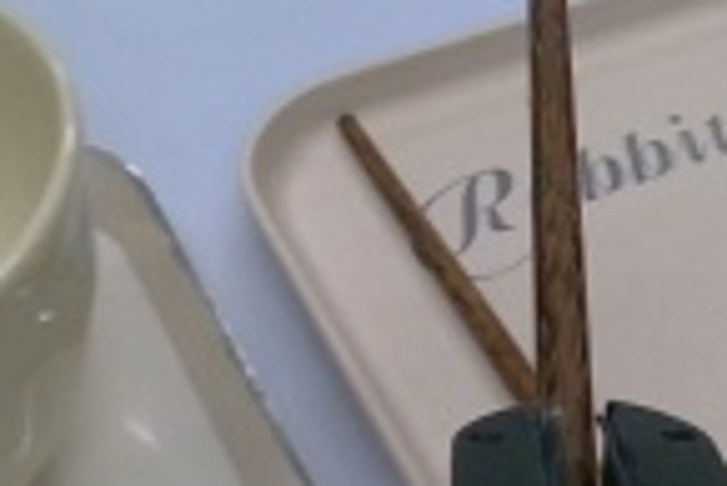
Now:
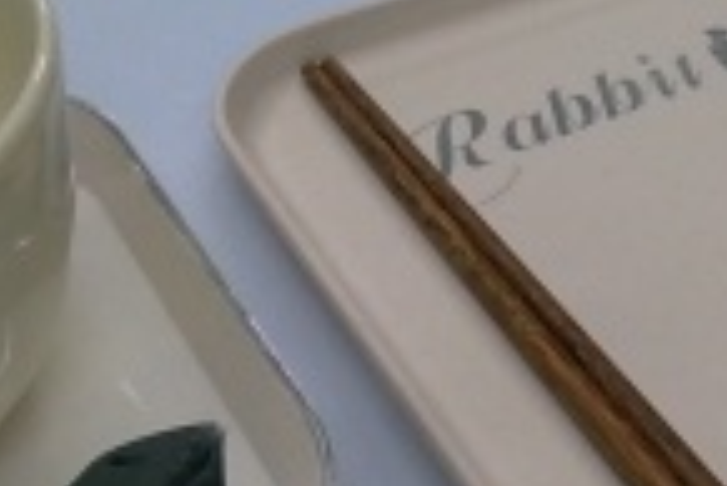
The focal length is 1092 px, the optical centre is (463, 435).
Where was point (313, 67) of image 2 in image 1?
[345, 117]
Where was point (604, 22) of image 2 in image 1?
[637, 78]
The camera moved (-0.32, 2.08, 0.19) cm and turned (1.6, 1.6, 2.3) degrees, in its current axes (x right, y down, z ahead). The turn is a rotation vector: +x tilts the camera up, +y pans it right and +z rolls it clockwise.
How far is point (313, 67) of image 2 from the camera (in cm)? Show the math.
Match in image 1: (345, 117)
Lens distortion: small
Corrected for the turn = (345, 117) rotated by (-1.6, -1.6, -2.3) degrees = (303, 154)
Disparity in y = 154 − 67 = 87 px
Pixels from centre = 154 − 435 = -281 px
Depth = (focal length × move down − pixels from centre × move ahead) / disparity = (1092 × 2.08 − (-281) × 0.19) / 87 = (2271.36 − (-53.39)) / 87 = 2324.75 / 87 = 26.7 cm
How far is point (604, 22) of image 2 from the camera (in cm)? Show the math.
Match in image 1: (637, 78)
Lens distortion: small
Corrected for the turn = (637, 78) rotated by (-1.6, -1.6, -2.3) degrees = (591, 107)
Disparity in y = 107 − 22 = 85 px
Pixels from centre = 107 − 435 = -328 px
Depth = (focal length × move down − pixels from centre × move ahead) / disparity = (1092 × 2.08 − (-328) × 0.19) / 85 = (2271.36 − (-62.32)) / 85 = 2333.68 / 85 = 27.5 cm
